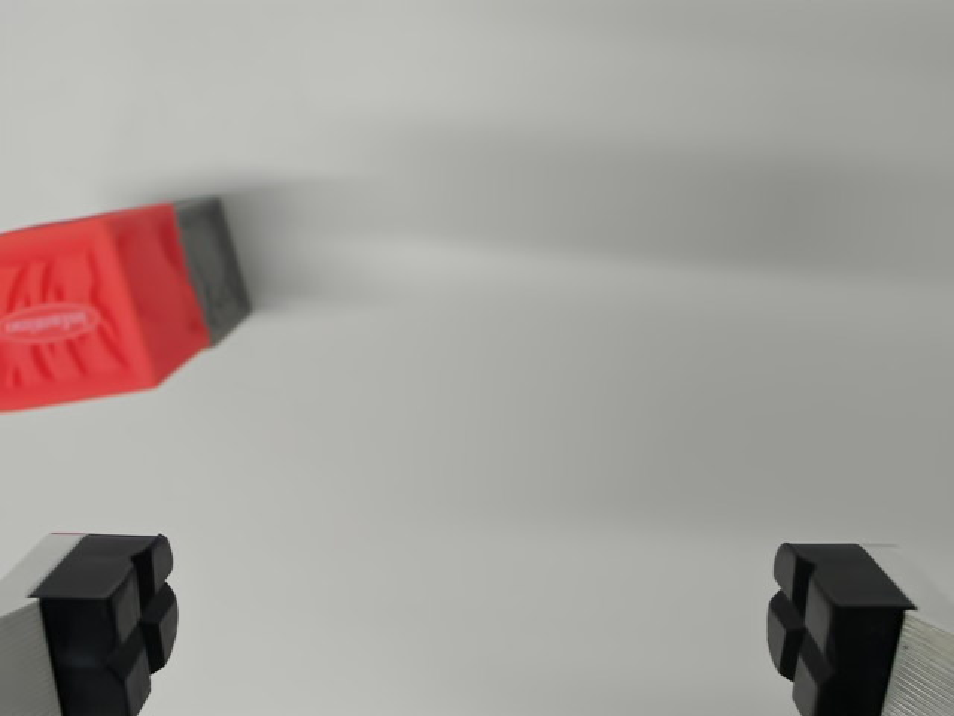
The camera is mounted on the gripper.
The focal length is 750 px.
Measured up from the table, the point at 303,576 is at 0.0 centimeters.
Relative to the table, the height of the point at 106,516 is 0.0 centimeters.
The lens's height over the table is 33.3 centimeters.
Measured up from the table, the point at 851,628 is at 25.6 centimeters.
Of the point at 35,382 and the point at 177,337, the point at 35,382 is higher.
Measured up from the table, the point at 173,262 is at 6.5 centimeters.
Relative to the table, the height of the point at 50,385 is 10.6 centimeters.
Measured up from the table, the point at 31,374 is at 10.6 centimeters.
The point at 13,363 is 10.6 centimeters above the table.
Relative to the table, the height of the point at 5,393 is 10.6 centimeters.
